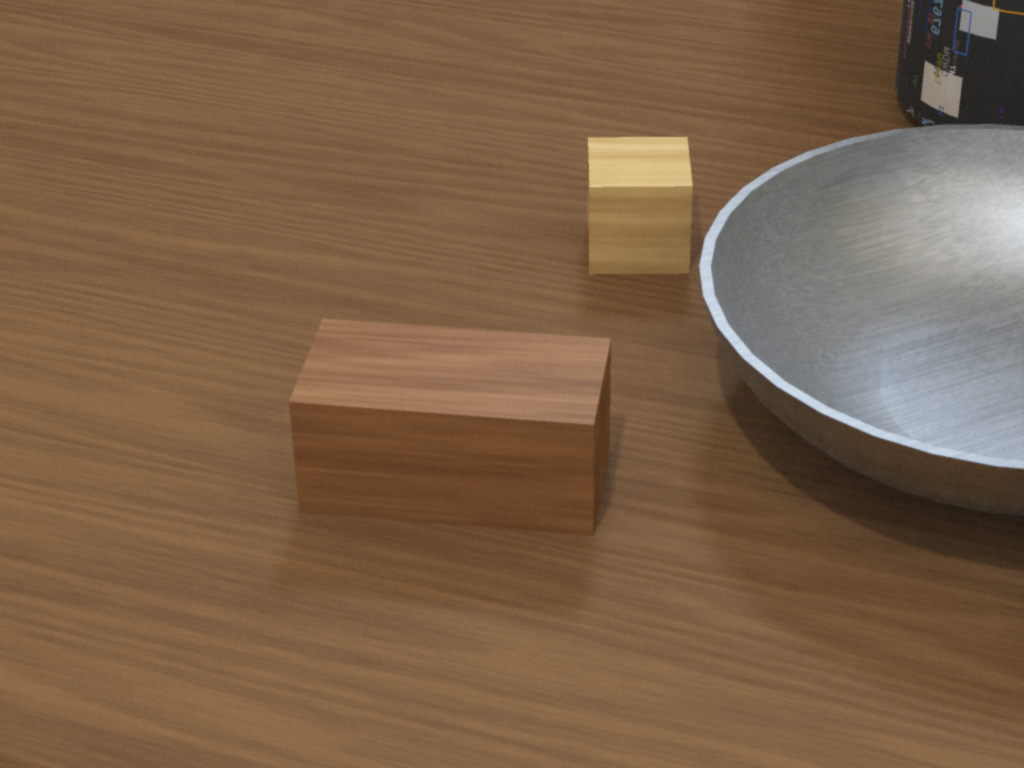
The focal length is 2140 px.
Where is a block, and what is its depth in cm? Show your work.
Position in the image: (639, 205)
Opposite edges: (640, 137), (640, 273)
Apparent size = 273 - 137 = 136 px
Physical size ≈ 4.2 cm
Depth = focal length × physical size / apparent size = 2140 × 4.2 / 136 = 66.1 cm
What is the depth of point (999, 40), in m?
0.678
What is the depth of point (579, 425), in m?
0.529
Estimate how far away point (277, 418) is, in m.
0.593
